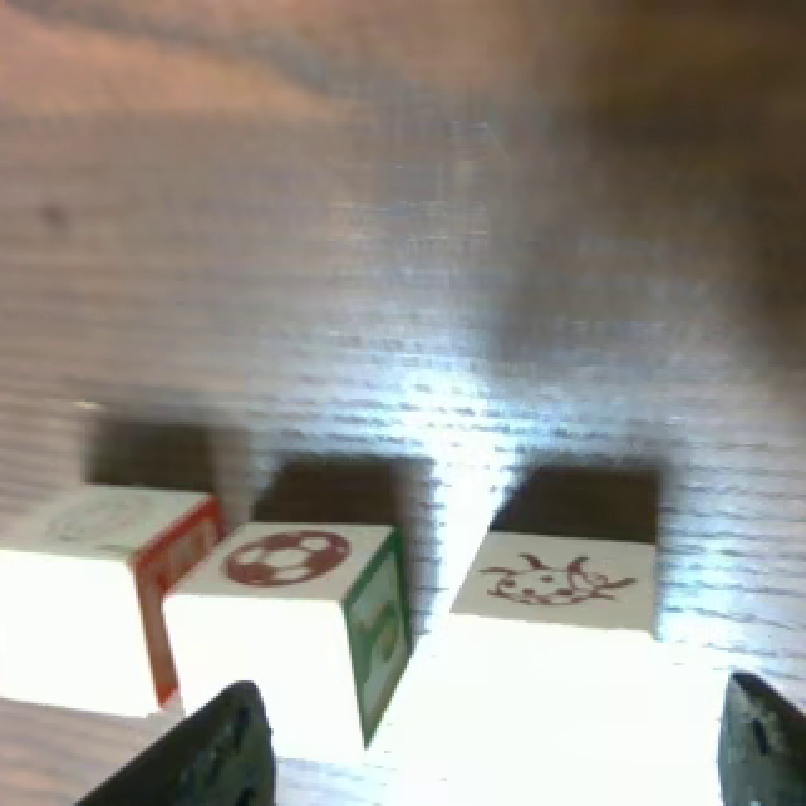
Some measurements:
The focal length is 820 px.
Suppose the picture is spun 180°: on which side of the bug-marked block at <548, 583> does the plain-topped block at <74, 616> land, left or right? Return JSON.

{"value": "right"}

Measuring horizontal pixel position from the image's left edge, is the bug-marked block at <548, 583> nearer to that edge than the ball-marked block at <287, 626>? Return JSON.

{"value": "no"}

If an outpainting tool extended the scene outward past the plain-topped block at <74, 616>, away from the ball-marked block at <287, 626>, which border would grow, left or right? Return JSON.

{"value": "left"}

